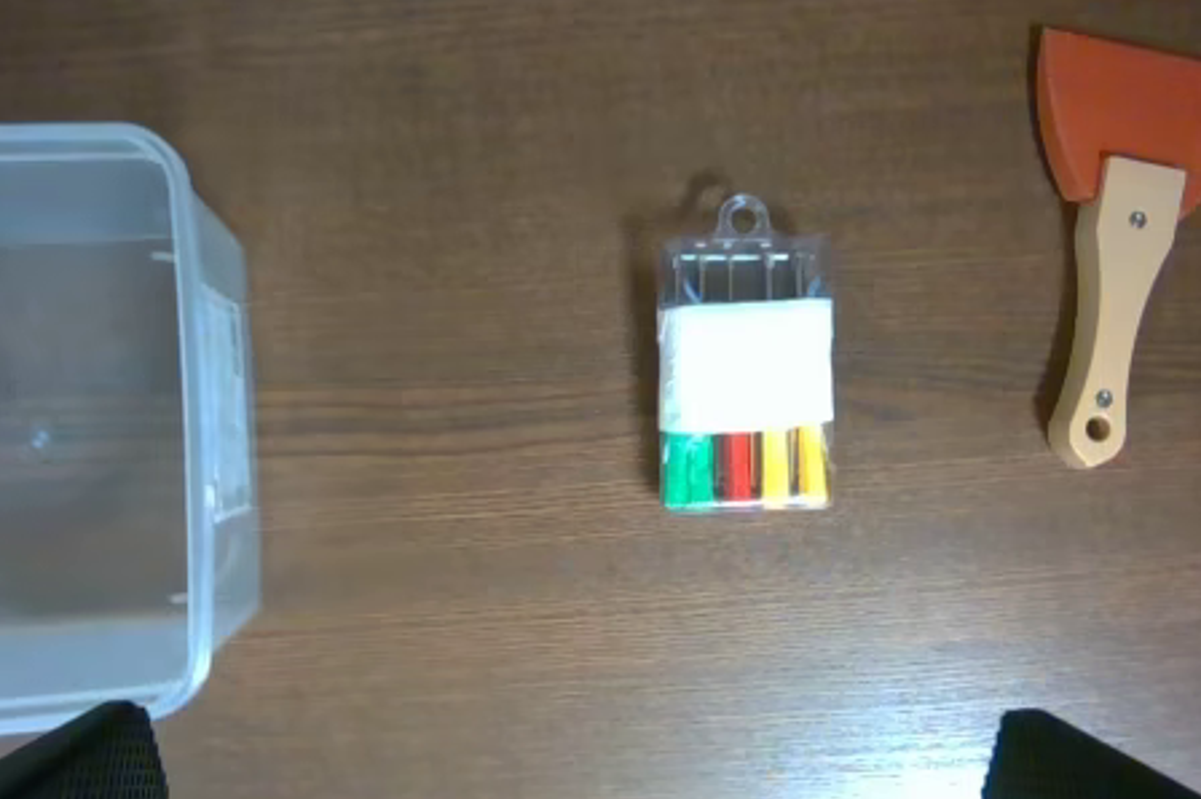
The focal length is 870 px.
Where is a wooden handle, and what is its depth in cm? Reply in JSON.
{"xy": [1124, 231], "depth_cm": 36.2}
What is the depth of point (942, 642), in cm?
37.5
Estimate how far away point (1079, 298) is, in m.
0.38
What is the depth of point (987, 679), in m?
0.38
